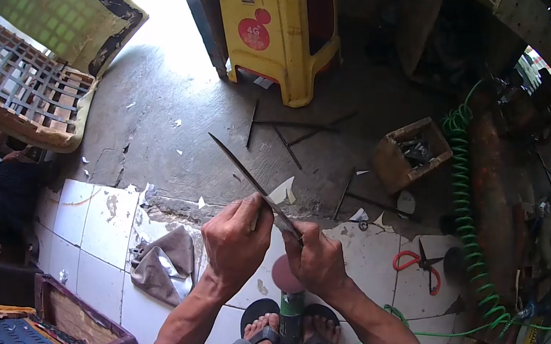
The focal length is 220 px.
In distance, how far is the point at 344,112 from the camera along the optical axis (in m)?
0.763

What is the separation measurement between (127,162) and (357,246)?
89.3cm

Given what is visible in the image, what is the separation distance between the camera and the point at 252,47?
2.065ft

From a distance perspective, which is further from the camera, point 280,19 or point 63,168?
point 63,168

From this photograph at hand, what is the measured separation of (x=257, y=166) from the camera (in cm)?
70.3

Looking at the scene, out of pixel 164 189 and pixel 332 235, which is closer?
pixel 332 235

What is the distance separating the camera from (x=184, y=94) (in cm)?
85.6

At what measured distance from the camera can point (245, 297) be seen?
1.828 feet

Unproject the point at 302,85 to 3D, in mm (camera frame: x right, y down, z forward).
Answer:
(88, -283, 693)

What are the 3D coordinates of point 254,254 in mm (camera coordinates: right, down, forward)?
(-27, 103, 268)

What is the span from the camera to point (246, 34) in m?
0.590

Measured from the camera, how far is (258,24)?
53.8 cm

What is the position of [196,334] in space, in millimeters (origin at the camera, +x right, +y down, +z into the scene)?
(-127, 260, 274)

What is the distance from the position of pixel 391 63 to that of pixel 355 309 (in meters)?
0.893

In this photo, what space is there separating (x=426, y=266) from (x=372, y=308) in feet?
1.354

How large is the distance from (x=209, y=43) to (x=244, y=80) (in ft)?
0.720

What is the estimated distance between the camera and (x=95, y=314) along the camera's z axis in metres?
0.491

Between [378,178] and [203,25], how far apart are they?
0.770 meters

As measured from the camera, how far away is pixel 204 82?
2.859 ft

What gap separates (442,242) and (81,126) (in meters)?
1.578

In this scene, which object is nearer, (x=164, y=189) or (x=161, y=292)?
(x=161, y=292)
